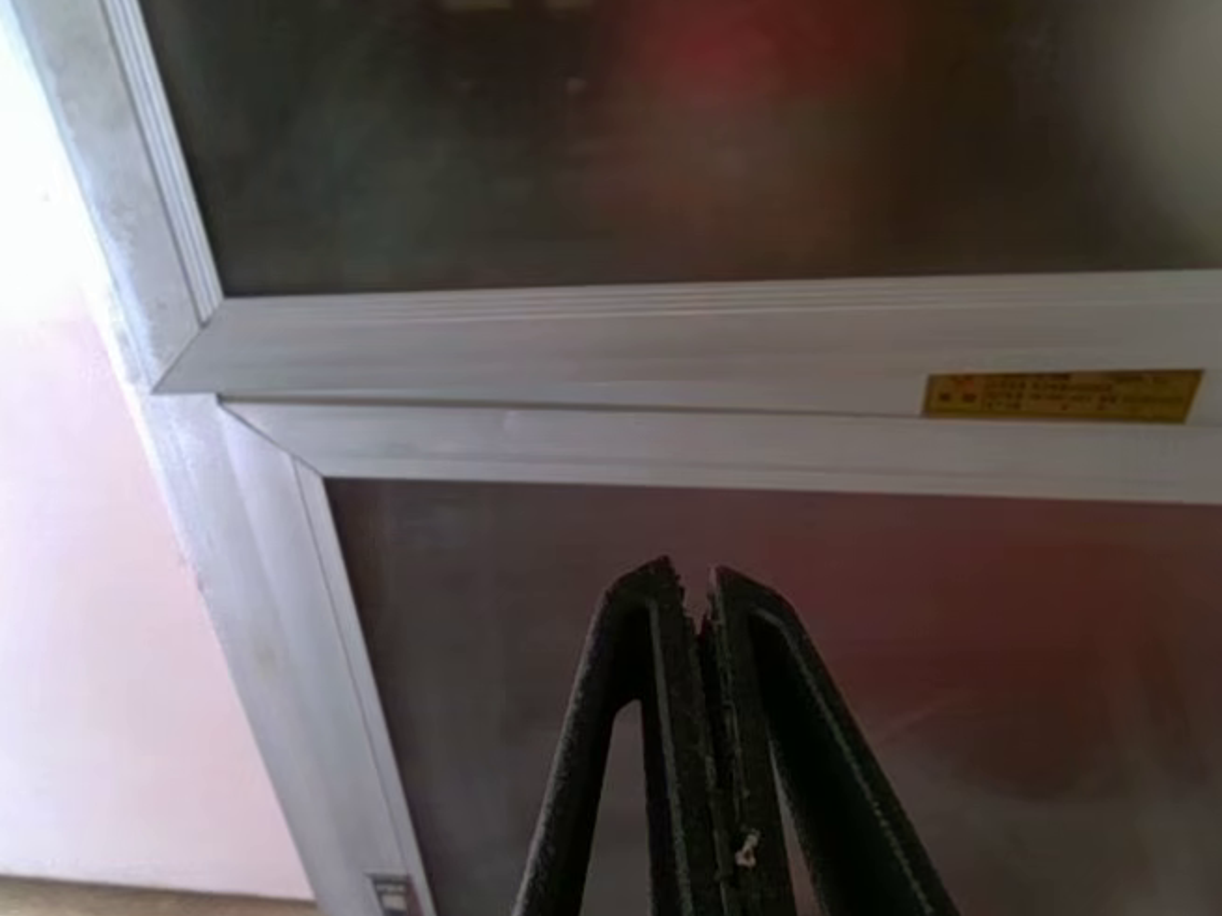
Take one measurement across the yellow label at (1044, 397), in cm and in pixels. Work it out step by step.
Physical size ≈ 8.7 cm
Opposite edges: (924, 397), (1194, 397)
Apparent size = 1194 - 924 = 270 px
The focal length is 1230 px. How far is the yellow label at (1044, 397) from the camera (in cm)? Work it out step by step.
Depth = focal length * physical size / apparent size = 1230 * 8.7 / 270 = 39.6 cm
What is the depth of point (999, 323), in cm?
39.9
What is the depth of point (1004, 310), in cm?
39.7
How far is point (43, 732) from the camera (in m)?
1.016
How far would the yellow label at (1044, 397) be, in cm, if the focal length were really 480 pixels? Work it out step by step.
Depth = focal length * physical size / apparent size = 480 * 8.7 / 270 = 15.5 cm
